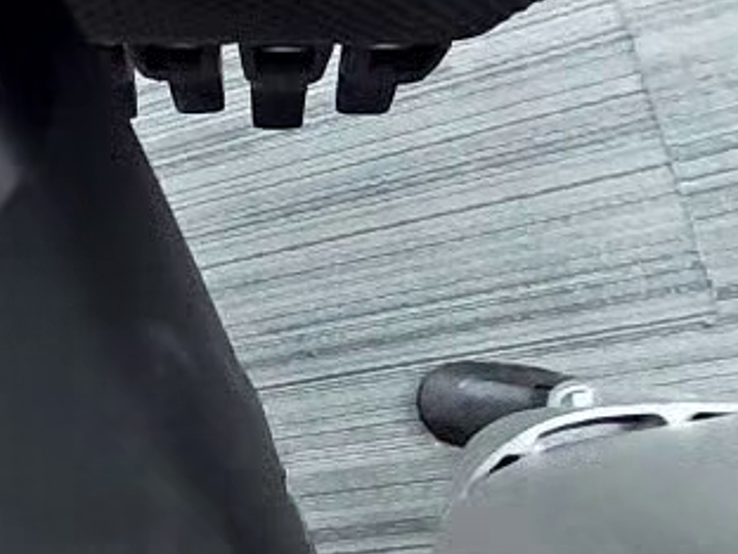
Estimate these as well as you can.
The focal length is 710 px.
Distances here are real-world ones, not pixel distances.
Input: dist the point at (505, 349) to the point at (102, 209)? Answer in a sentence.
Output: The vector from the point at (505, 349) to the point at (102, 209) has a length of 0.577 m.
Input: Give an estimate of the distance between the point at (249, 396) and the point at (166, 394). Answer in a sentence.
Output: The point at (166, 394) lies at a distance from the point at (249, 396) of about 0.022 m.
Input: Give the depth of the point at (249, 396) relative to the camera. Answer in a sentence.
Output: From the look of it, the point at (249, 396) is 0.091 m from the camera.
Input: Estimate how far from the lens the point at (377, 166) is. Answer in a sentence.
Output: Looking through the camera, the point at (377, 166) is about 0.655 m away.
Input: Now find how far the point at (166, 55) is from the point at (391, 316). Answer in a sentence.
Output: The estimated distance from the point at (166, 55) to the point at (391, 316) is 0.535 m.
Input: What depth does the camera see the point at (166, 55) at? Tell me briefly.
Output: The point at (166, 55) is at a depth of 0.108 m.
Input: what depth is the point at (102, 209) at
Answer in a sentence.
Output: From the lens, the point at (102, 209) is about 0.060 m away.
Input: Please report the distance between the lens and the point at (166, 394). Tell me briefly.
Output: The depth at the point at (166, 394) is 0.070 m.
